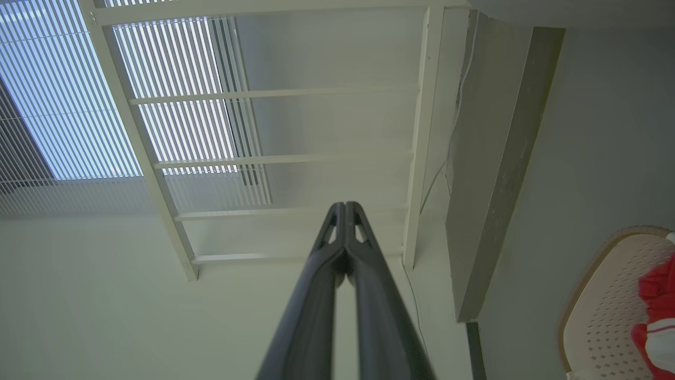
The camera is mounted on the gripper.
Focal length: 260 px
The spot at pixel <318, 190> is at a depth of 108.5 cm.
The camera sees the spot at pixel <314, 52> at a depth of 87.8 cm.
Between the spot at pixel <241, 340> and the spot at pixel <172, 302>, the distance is 30.6 cm.
